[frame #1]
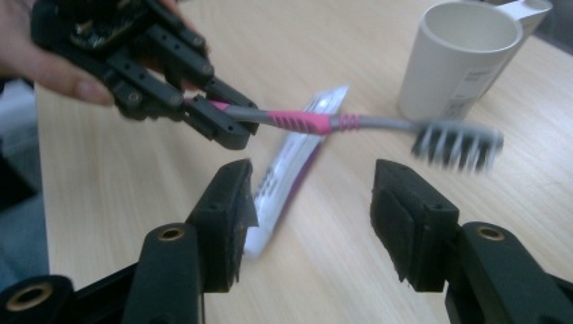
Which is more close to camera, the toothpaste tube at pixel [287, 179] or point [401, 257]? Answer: point [401, 257]
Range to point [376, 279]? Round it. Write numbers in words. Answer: twenty-two centimetres
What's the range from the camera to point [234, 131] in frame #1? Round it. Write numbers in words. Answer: seventeen centimetres
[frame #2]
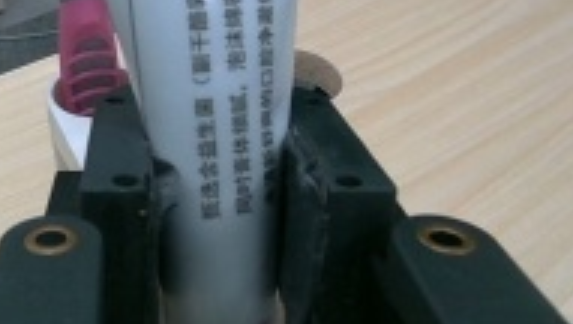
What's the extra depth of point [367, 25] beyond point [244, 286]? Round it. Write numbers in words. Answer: twenty-seven centimetres
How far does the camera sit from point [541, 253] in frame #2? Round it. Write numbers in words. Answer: twenty-six centimetres
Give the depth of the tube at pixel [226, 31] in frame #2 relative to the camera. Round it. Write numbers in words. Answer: eight centimetres
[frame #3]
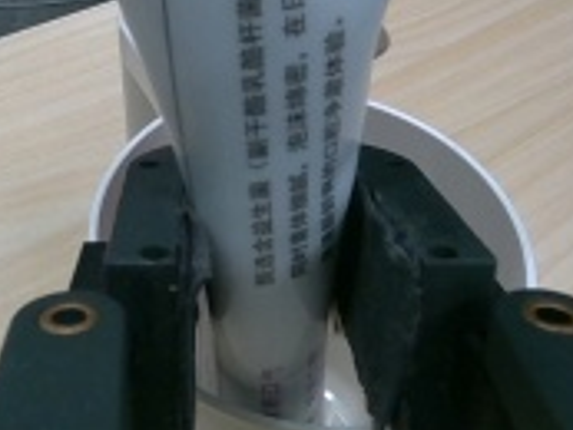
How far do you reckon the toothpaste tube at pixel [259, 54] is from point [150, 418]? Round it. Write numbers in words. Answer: four centimetres
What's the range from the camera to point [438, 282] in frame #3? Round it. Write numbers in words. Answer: eight centimetres
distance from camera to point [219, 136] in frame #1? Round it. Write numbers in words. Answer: eighteen centimetres
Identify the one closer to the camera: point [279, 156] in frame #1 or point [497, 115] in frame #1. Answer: point [279, 156] in frame #1
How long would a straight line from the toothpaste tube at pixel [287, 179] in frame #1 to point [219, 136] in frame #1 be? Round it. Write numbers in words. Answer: nine centimetres
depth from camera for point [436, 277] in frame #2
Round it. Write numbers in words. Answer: seven centimetres
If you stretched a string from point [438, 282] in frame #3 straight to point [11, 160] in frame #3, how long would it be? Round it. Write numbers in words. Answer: twenty-two centimetres
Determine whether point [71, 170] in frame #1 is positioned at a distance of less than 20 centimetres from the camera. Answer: no
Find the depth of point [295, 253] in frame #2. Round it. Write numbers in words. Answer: nine centimetres
